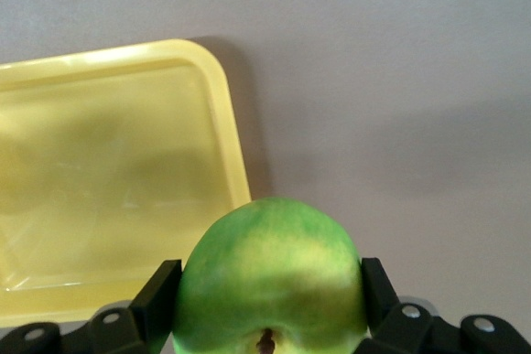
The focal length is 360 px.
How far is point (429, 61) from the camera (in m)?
0.29
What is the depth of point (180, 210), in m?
0.34
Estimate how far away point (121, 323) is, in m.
0.10
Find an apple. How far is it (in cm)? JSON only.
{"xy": [271, 283], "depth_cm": 12.0}
